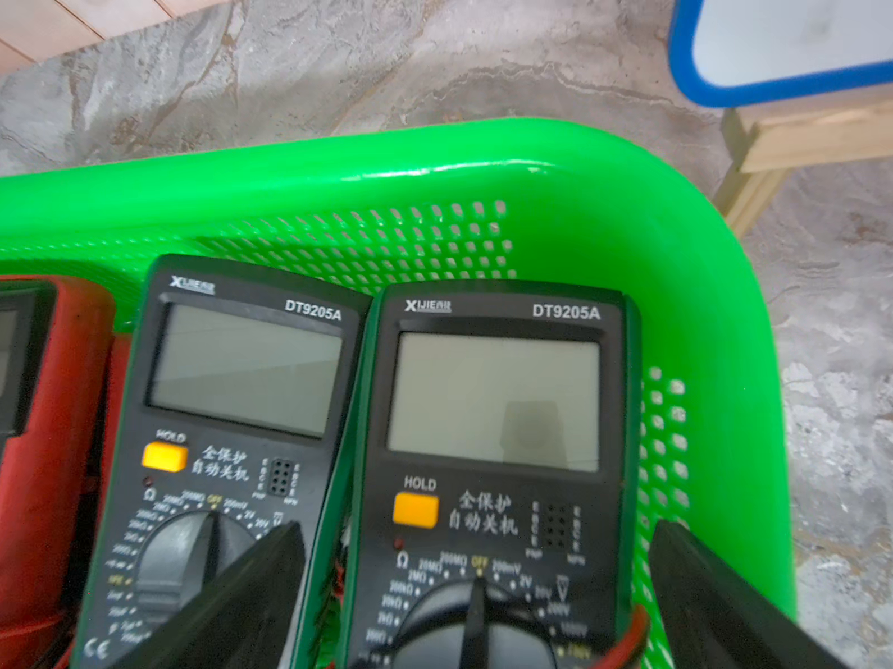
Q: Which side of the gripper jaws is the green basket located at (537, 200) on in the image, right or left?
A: right
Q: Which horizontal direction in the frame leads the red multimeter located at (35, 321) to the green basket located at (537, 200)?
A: right
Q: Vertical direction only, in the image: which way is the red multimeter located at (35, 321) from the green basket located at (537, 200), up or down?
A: down
